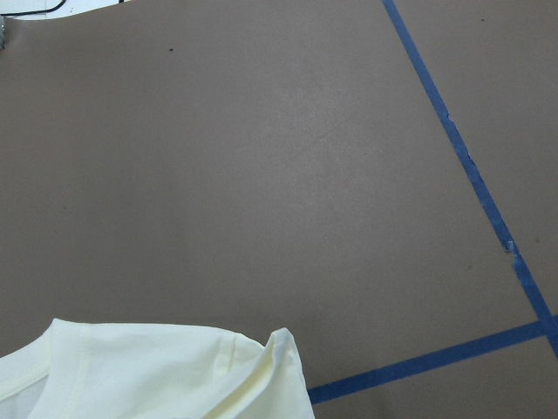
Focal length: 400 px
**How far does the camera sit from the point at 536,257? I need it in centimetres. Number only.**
29.1

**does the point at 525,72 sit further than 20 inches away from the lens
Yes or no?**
no

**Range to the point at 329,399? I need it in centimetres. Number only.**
26.5

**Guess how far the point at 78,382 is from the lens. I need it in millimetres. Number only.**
277

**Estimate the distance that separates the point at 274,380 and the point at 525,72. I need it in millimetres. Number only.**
330

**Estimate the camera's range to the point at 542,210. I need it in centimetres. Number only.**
30.4

